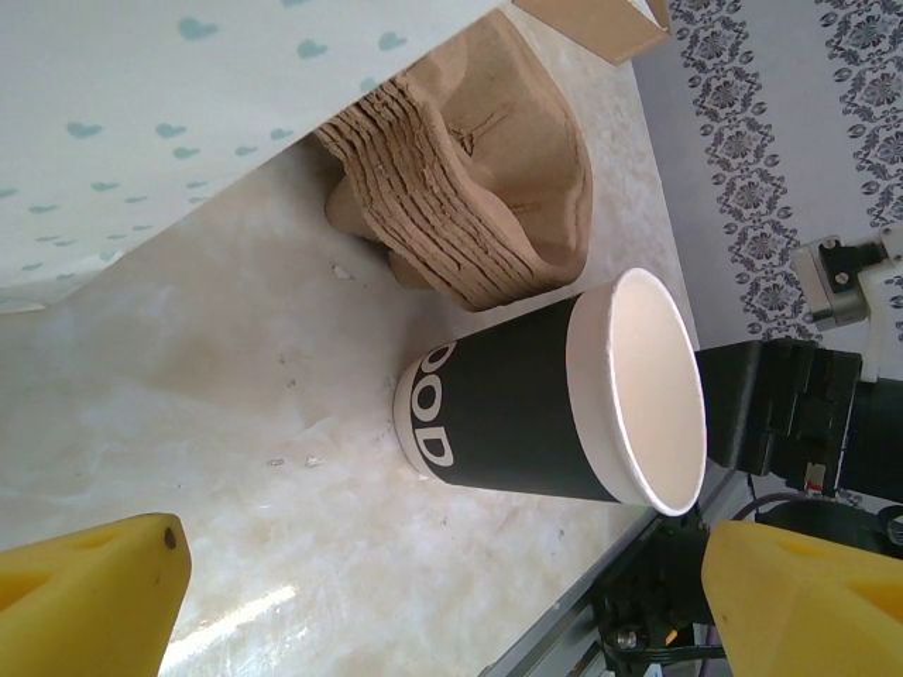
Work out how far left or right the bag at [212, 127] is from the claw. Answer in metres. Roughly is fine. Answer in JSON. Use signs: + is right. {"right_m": -0.03}
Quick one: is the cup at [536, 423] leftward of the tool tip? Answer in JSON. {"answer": false}
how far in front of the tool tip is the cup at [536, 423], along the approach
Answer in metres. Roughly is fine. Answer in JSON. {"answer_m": 0.09}
